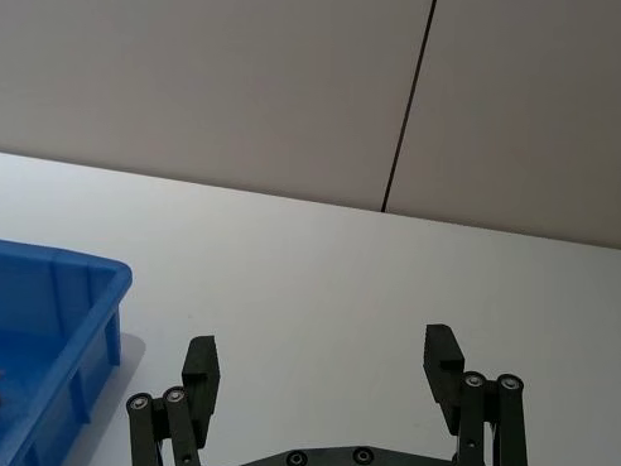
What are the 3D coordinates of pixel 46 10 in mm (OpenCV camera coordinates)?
(-269, -226, 493)

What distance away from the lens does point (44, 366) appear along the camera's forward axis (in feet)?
1.077

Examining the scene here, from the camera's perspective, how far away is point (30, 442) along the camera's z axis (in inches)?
8.58

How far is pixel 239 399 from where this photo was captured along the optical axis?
1.104 feet

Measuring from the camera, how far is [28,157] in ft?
1.847

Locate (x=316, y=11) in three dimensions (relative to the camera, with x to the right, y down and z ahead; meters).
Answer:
(0.006, -0.216, 0.479)

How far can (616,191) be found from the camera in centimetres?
55.5

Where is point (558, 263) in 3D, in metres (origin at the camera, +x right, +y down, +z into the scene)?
(0.271, 0.033, 0.544)

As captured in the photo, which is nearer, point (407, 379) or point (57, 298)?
point (57, 298)

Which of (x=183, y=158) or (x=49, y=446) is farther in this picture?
(x=183, y=158)

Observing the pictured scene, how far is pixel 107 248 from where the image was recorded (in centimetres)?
45.0

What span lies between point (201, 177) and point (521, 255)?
1.223ft

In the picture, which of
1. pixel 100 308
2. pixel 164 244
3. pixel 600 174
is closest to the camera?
pixel 100 308

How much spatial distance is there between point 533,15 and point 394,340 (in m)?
0.334

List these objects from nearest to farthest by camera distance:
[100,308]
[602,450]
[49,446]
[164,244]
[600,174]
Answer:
[49,446] < [100,308] < [602,450] < [164,244] < [600,174]

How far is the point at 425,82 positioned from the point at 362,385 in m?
0.314

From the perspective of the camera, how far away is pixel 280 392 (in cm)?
34.7

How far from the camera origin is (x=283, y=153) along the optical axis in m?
0.561

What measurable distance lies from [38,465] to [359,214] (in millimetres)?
400

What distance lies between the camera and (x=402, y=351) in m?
0.398

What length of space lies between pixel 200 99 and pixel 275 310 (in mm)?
255

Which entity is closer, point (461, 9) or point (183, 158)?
point (461, 9)

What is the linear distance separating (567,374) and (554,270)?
156 millimetres
